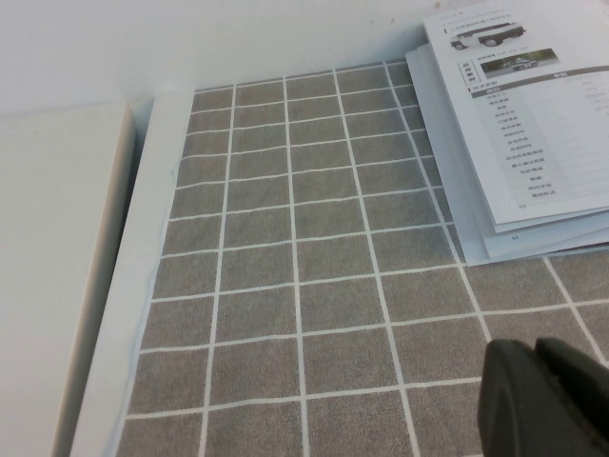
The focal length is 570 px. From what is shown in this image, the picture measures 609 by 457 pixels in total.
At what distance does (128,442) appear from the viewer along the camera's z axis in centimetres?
30.7

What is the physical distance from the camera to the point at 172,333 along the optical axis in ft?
1.18

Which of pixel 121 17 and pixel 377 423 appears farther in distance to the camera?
pixel 121 17

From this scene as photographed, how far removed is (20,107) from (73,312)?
1.006ft

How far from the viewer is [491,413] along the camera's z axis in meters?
0.11

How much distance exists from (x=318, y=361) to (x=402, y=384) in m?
0.05

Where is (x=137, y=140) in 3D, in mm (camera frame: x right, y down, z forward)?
(-172, -100, 606)

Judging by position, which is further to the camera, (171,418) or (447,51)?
(447,51)

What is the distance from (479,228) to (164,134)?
308mm

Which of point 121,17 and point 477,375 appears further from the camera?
point 121,17

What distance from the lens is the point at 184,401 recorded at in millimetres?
321

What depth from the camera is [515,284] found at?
34.9 cm

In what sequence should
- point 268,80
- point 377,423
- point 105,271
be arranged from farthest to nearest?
point 268,80, point 105,271, point 377,423

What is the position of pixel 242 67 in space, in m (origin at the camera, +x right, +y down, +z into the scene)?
(-0.059, -0.169, 0.578)

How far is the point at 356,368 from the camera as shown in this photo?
0.32 meters

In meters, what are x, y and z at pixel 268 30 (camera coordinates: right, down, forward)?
(-0.031, -0.197, 0.554)

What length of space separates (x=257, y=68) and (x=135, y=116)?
140 millimetres

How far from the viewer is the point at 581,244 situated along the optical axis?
35.4cm

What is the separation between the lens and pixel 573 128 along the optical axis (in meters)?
0.39

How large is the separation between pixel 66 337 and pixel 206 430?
0.418 feet

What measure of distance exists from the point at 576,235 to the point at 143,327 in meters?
0.28

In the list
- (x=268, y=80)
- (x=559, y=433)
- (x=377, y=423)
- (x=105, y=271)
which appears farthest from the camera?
(x=268, y=80)

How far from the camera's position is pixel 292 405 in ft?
1.02
